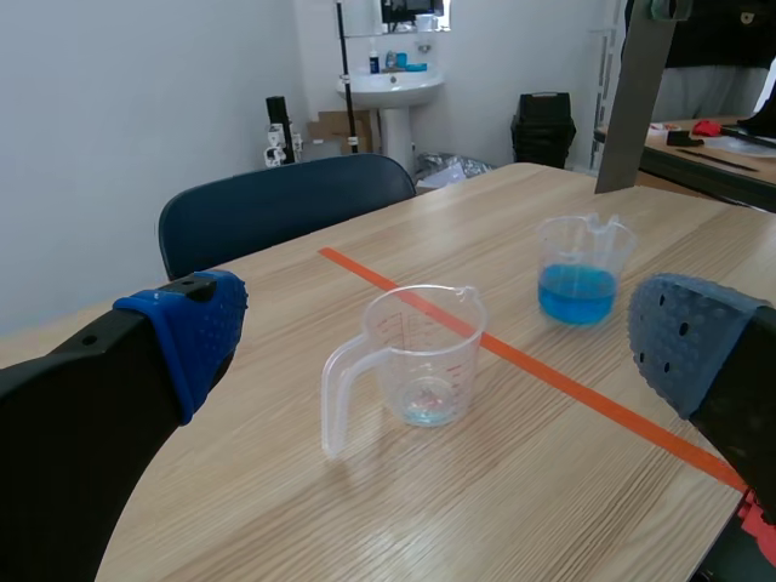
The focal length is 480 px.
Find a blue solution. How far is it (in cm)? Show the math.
Location: (577, 294)
Endpoints: (538, 294), (615, 294)
Apparent span = 615 − 538 = 77 px
True span ≈ 7.3 cm
Depth = focal length × true span ÷ apparent span = 480 × 7.3 ÷ 77 = 45.5 cm
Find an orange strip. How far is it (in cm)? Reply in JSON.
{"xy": [694, 455], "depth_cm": 34.0}
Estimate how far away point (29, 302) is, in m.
1.587
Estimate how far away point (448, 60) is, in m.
2.451
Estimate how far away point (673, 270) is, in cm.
57.4
